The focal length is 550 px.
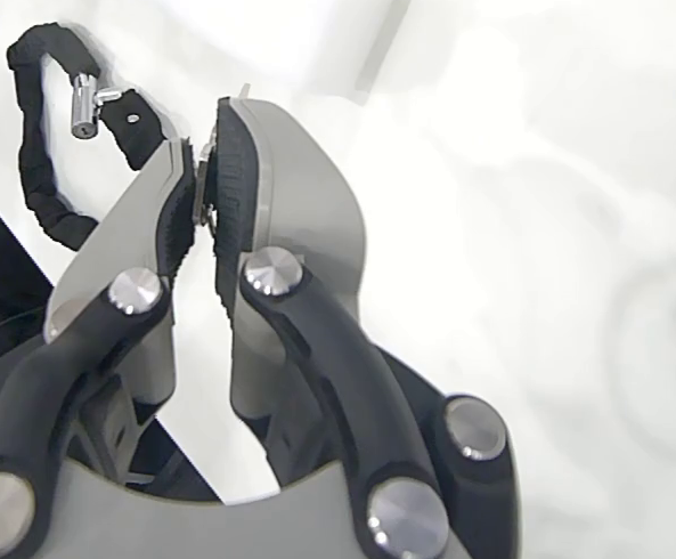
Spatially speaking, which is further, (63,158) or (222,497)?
(63,158)

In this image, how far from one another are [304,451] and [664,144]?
17.4 cm

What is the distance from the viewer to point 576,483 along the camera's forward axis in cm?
24.7

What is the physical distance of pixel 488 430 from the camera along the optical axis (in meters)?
0.082

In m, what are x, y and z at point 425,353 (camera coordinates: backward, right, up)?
(-0.272, 0.036, -0.032)

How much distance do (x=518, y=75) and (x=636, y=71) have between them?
0.040 meters

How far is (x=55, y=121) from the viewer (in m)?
0.407

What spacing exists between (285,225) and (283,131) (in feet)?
0.064

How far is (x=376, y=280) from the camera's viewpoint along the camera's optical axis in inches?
10.89

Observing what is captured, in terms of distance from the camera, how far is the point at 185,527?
2.48 inches

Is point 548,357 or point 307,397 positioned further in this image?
point 548,357

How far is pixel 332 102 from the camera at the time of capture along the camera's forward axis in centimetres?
26.5

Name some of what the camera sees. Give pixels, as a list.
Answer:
- chain [33,142]

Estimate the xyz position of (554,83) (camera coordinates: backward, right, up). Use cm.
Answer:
(-20.9, 8.0, 7.2)

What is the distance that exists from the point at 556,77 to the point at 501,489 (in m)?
0.176

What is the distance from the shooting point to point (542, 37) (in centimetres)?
20.6

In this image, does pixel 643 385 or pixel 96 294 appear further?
pixel 643 385

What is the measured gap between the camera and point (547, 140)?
0.217 meters
